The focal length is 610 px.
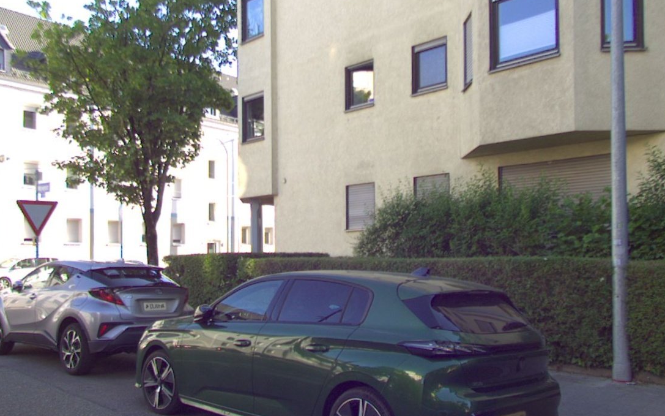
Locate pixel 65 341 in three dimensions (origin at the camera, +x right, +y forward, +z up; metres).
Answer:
(-3.59, 7.87, -1.74)

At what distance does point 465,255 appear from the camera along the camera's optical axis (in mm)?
9941

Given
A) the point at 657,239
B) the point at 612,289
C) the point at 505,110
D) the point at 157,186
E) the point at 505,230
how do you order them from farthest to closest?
the point at 157,186, the point at 505,110, the point at 505,230, the point at 657,239, the point at 612,289

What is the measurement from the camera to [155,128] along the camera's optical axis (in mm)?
18512

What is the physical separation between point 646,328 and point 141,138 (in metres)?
15.4

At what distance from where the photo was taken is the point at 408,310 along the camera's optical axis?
4187 millimetres

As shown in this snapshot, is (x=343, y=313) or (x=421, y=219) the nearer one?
(x=343, y=313)

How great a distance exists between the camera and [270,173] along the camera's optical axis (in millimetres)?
15967

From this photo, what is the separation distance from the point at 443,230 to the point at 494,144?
1.70 meters

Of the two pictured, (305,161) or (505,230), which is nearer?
(505,230)

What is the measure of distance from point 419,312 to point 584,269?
4069 mm

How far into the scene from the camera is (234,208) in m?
45.0

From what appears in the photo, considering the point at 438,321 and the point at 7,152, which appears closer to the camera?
the point at 438,321

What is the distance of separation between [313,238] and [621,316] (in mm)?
8744

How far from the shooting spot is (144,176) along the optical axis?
1855cm

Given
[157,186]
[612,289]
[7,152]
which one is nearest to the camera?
[612,289]

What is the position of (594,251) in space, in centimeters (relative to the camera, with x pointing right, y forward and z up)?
(346, 842, -57)

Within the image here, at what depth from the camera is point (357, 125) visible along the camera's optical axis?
1417 centimetres

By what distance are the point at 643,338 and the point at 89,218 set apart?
3361 centimetres

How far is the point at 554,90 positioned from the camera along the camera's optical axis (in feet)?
32.8

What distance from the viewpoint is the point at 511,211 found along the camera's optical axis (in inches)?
366

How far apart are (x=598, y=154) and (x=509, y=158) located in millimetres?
1531

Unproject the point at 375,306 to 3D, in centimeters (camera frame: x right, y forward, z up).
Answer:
(30, 431, -67)
